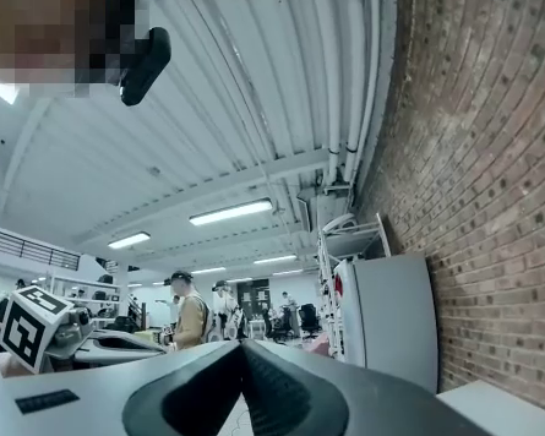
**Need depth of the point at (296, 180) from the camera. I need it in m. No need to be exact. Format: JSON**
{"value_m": 2.70}

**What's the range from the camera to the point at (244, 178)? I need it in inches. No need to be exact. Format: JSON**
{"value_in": 89}

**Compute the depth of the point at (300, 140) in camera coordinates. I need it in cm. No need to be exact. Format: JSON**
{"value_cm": 206}

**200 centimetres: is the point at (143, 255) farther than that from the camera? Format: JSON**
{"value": true}

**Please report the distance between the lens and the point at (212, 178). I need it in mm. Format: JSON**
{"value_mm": 2371}

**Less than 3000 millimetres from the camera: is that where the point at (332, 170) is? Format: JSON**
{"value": true}

